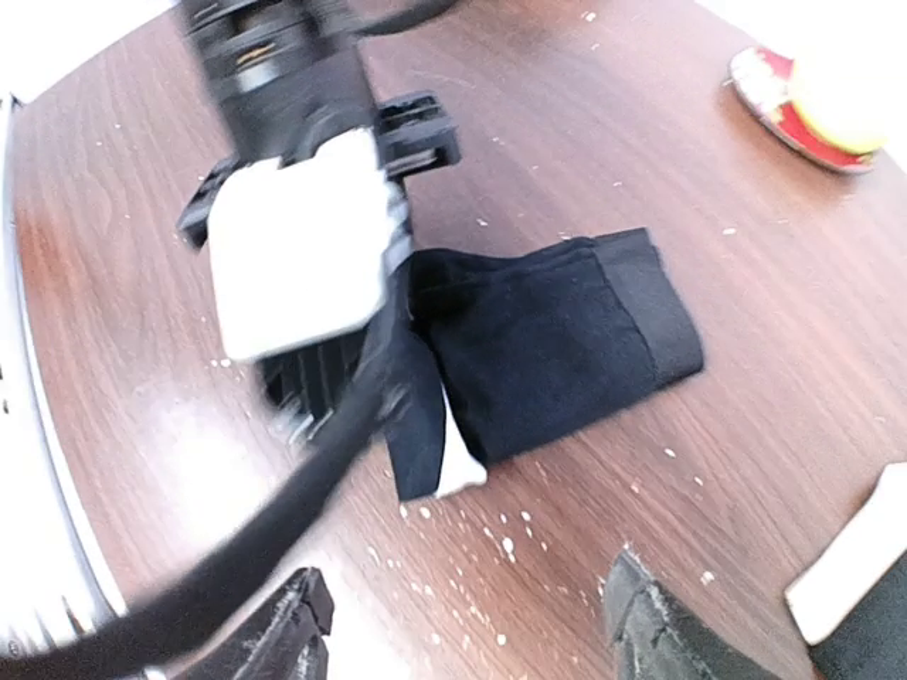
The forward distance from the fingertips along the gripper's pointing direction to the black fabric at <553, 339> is 0.152 metres.
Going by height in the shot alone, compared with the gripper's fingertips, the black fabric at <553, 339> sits higher.
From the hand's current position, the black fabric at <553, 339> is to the right.
